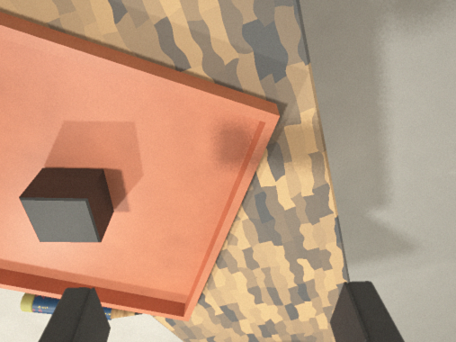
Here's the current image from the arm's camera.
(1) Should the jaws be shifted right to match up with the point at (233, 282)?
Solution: yes
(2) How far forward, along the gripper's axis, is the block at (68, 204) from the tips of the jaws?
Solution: Roughly 9.3 cm ahead of the tips.
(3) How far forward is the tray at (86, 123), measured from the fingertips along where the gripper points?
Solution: I'd say 12.9 cm.
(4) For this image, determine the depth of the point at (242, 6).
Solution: The camera is 17.1 cm from the point at (242, 6).
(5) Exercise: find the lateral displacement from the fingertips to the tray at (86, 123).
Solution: It comes to 8.2 cm to the left.
